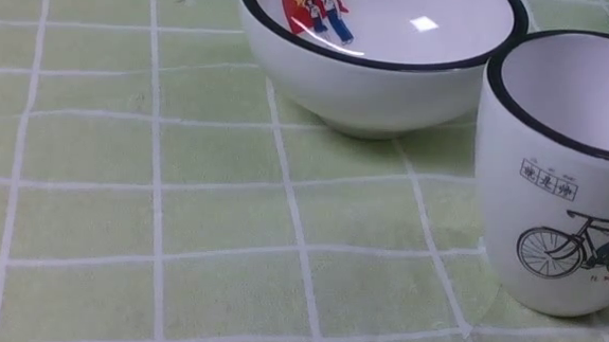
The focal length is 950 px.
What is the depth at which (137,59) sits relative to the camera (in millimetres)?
418

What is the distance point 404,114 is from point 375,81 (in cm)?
2.0

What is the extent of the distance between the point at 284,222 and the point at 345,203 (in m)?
0.025

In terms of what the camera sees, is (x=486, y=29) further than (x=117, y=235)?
Yes

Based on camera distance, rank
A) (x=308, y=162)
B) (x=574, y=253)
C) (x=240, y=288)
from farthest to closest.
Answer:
(x=308, y=162) > (x=240, y=288) > (x=574, y=253)

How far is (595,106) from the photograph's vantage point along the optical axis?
31.8cm

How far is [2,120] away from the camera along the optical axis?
37.5cm

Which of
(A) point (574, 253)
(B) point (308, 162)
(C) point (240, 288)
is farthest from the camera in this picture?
(B) point (308, 162)

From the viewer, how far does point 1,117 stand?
0.376 m

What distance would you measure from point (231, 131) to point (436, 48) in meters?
0.096

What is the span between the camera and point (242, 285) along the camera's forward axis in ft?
1.024

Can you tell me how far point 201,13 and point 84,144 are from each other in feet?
0.380

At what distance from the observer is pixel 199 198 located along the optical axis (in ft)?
1.137

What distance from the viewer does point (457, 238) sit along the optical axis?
13.36 inches

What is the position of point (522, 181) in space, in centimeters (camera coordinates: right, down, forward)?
(6.3, 0.3, 27.3)

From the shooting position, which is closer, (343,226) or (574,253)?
(574,253)

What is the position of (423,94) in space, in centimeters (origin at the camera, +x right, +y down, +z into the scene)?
(4.2, -2.7, 33.5)

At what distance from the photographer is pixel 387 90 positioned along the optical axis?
1.093ft

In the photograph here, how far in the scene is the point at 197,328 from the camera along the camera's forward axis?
0.295 meters

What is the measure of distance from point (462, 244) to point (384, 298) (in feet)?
0.137

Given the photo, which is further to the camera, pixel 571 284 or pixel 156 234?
pixel 156 234

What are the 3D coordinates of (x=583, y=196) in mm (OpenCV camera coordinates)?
(78, 7, 262)

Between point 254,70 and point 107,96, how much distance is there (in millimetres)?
65
